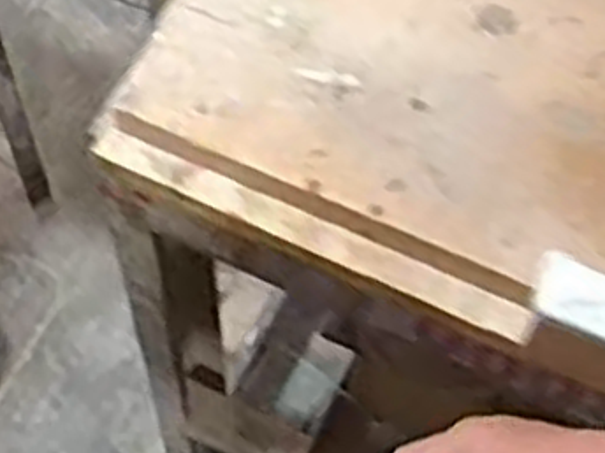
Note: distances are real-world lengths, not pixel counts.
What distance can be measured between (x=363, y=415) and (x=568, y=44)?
0.66 metres

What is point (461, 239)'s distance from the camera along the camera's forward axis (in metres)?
0.77

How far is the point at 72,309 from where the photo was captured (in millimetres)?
1707

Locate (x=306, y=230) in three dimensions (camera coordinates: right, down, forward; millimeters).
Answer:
(3, 3, 803)

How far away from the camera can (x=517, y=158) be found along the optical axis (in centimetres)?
79.1

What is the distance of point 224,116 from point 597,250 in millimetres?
257

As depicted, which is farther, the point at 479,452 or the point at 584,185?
the point at 584,185

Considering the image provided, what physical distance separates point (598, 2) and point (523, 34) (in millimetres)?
61

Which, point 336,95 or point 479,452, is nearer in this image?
point 479,452

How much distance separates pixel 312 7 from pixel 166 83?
12.1 centimetres

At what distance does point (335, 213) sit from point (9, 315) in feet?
3.22

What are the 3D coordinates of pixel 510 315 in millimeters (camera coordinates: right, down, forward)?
(132, 56, 774)

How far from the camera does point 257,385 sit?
166.7 cm

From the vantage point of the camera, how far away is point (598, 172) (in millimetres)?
788

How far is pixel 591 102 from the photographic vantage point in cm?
81.5

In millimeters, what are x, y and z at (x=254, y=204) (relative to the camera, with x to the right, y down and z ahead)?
(-33, -15, 812)

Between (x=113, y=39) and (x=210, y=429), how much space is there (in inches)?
30.74

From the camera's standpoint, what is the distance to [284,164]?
0.79 meters

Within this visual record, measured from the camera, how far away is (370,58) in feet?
2.73

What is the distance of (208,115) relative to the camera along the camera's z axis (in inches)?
31.72
